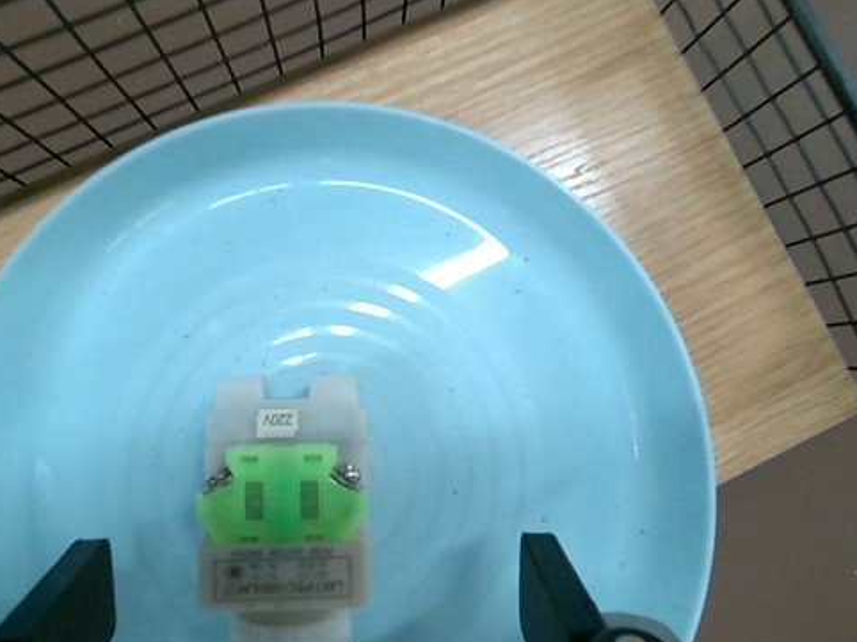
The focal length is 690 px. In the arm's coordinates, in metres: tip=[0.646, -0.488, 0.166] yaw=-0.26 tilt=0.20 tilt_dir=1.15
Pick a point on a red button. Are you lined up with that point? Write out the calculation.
Red button: at (283, 505)
Going straight down, the gripper lands at: (321, 549)
Gap right in the image ~ -0.008 m
Gap up in the image ~ 0.013 m
Image right, in the arm's axes = (cos(yaw), sin(yaw)) = (cos(-0.26), sin(-0.26)) = (0.966, -0.257)
Image up, in the arm's axes = (-sin(yaw), cos(yaw)) = (0.257, 0.966)
Move = gap right * image right + gap up * image up = -0.008 * (0.966, -0.257) + 0.013 * (0.257, 0.966) = (-0.004, 0.015) m
Target = tip + move = (0.646, -0.488) + (-0.004, 0.015) = (0.642, -0.473) m
Distance to move = sqrt((-0.004)**2 + 0.015**2) = 0.016 m
Lined up (within 0.02 m)? 0.016 < 0.02, so yes
